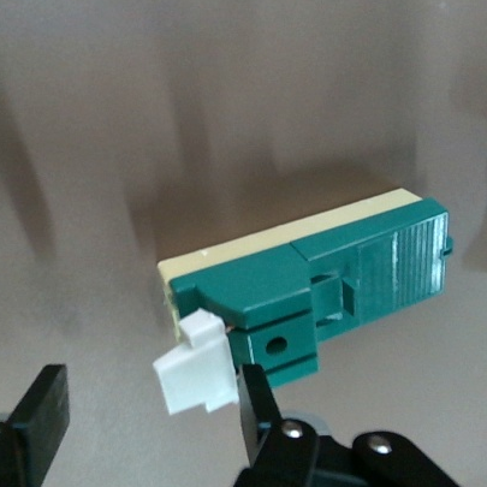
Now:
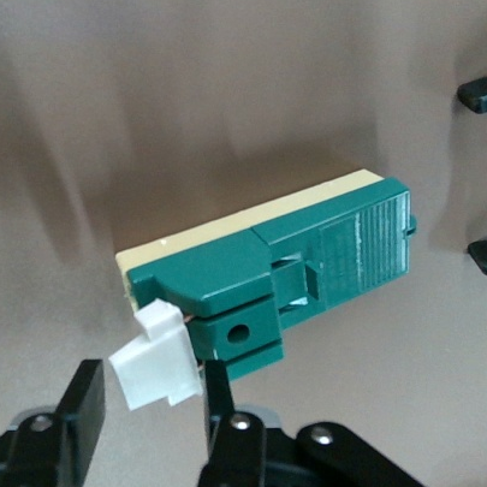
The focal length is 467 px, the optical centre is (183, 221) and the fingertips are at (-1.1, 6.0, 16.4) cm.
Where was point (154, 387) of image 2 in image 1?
[194, 393]
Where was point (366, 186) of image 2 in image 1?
[404, 206]
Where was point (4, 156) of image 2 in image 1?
[54, 165]
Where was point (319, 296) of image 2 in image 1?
[354, 312]
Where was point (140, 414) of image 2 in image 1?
[173, 418]
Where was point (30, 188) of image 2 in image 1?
[79, 196]
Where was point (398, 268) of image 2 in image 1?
[433, 288]
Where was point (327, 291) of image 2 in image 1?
[362, 307]
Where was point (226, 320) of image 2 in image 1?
[265, 332]
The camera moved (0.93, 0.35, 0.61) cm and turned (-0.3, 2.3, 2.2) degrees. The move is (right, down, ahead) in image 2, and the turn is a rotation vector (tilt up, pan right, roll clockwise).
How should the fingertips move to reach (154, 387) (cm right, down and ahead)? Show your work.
Match in image 1: (194, 393)
Lens distortion: small
With the camera's turn undone = (194, 393) rotated by (0.3, -2.3, -2.2) degrees = (182, 390)
Parallax in x = 182 − 154 = 28 px
Pixels from centre = 182 − 183 = -1 px
Depth = (focal length × move right − pixels from centre × move ahead) ÷ parallax = (467 × 0.93 − (-1) × 0.61) ÷ 28 = (434.31 − (-0.61)) ÷ 28 = 434.92 ÷ 28 = 15.5 cm
Right of the camera = (x − centre x) × depth ÷ focal length = (154 − 183) × 15.5 ÷ 467 = -1.0 cm
Down from the camera = (y − centre y) × depth ÷ focal length = (387 − 221) × 15.5 ÷ 467 = 5.5 cm
From the fingertips = (right, down, depth) − fingertips = (-1.0, 5.5, 15.5) − (-1.1, 6.0, 16.4) = (0.1, -0.5, -0.9) cm
Between the fingers? yes
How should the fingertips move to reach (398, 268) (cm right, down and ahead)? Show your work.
Match in image 1: (433, 288)
Lens distortion: small, but there's too little parallax to triangulate reliably
Depth ≈ 20.1 cm
Right of the camera = (x − centre x) × depth ÷ focal length = (398 − 183) × 20.1 ÷ 467 = 9.3 cm
Down from the camera = (y − centre y) × depth ÷ focal length = (268 − 221) × 20.1 ÷ 467 = 2.0 cm
From the fingertips = (right, down, depth) − fingertips = (9.3, 2.0, 20.1) − (-1.1, 6.0, 16.4) = (10.4, -4.0, 3.7) cm
Between the fingers? no
